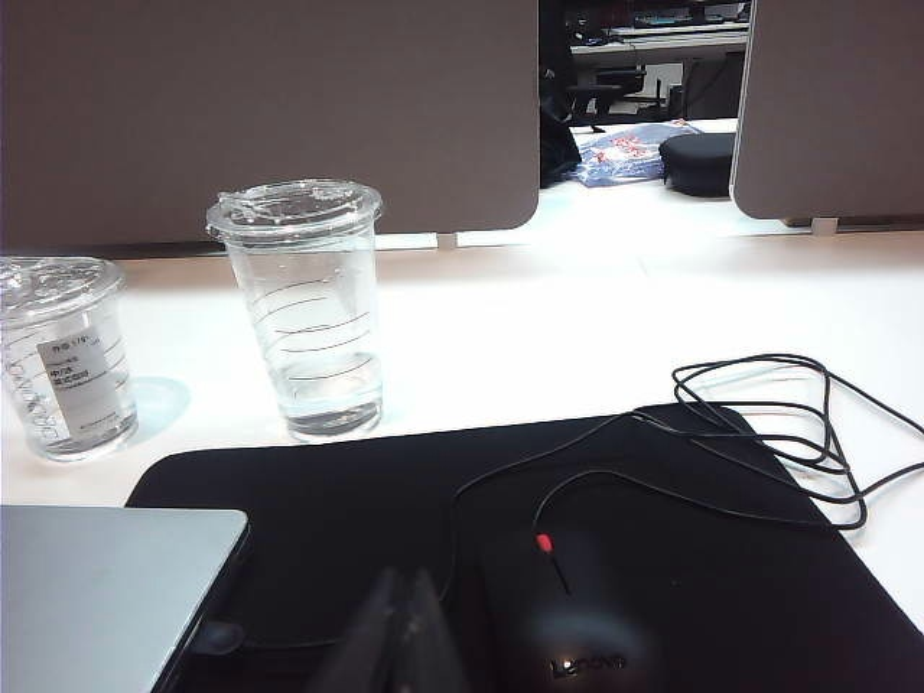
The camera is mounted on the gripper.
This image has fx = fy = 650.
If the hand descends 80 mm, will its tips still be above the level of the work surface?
yes
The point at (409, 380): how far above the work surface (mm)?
~0 mm
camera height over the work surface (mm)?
~243 mm
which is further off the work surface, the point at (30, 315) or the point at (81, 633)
the point at (30, 315)
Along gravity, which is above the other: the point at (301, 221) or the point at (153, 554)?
the point at (301, 221)
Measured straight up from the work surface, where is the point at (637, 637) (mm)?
~32 mm
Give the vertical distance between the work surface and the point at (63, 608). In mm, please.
~28 mm
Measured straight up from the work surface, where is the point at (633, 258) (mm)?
~0 mm
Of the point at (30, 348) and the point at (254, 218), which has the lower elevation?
the point at (30, 348)
